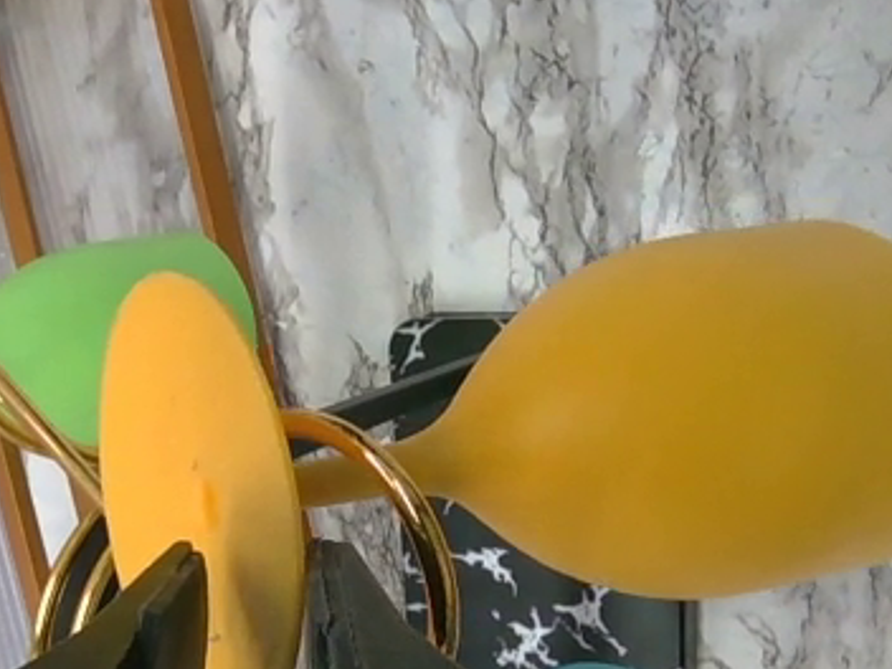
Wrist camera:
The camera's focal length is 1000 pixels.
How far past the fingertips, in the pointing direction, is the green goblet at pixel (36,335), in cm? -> Looks like 16.3 centimeters.
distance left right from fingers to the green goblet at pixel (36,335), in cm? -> Roughly 8.2 centimeters left.
